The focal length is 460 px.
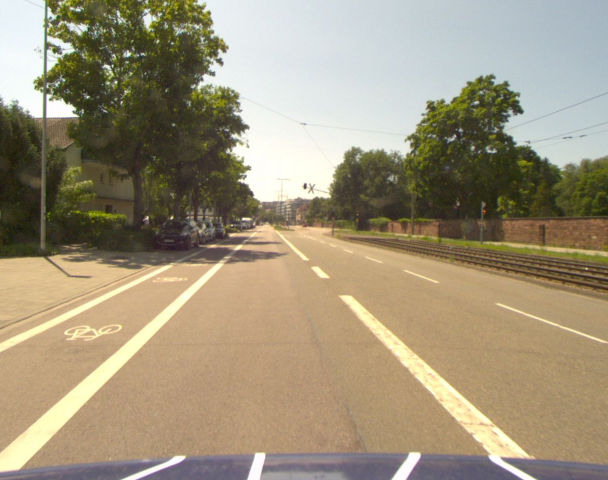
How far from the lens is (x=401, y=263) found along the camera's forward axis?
21.0 meters

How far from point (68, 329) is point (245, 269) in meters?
8.63

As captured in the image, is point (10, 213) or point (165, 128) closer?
point (10, 213)

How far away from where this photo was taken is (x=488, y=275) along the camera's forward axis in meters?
17.6

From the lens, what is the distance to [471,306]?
34.0ft

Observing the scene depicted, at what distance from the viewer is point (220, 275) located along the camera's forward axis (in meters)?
13.8

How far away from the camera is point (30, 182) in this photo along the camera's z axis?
58.1ft

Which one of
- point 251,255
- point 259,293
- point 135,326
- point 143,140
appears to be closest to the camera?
point 135,326

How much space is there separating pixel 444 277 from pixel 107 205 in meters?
32.0

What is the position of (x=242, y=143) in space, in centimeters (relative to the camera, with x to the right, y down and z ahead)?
(-549, -819, 3798)

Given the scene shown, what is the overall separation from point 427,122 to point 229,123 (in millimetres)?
26274

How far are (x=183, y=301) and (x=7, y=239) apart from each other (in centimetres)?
1215

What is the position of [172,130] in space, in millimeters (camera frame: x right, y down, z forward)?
(-7567, -6182, 24866)

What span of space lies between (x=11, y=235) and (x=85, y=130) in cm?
648

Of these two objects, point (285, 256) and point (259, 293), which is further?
point (285, 256)

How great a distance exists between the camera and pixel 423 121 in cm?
5264

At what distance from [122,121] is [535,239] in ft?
101

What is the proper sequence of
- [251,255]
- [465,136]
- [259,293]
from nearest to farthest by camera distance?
[259,293]
[251,255]
[465,136]

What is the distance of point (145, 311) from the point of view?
8.52 metres

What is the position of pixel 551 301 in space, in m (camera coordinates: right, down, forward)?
(6.03, 1.50, 12.11)

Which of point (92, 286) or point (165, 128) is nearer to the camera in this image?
point (92, 286)

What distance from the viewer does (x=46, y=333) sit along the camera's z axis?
689cm

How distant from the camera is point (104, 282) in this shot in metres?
12.3
